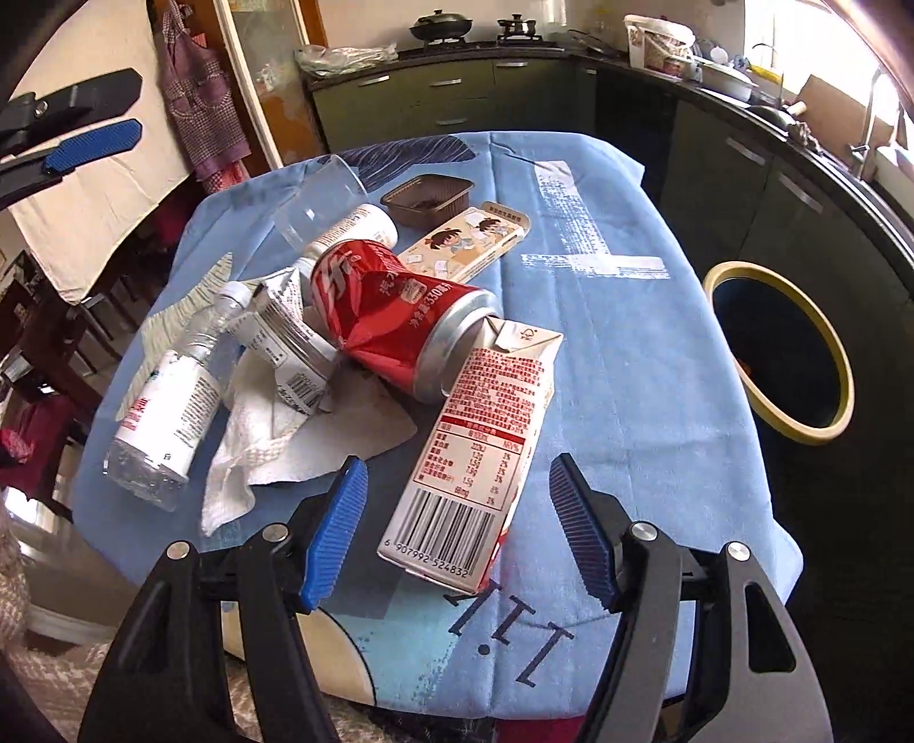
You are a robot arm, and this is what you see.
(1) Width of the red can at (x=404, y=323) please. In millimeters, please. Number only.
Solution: 52
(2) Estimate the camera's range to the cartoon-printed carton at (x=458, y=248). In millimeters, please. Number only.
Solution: 252
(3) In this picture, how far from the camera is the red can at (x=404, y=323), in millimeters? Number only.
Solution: 157
